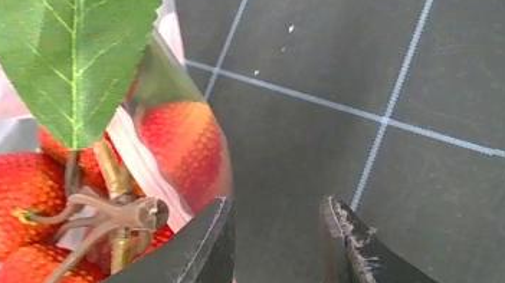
Hit the strawberries sideways toward the nearest side edge of the frame. Which way is that, left or right?
[1] left
[2] right
1
Which vertical line of a 3x3 composition grid lies farther from the strawberries: right or left?
[1] left
[2] right
2
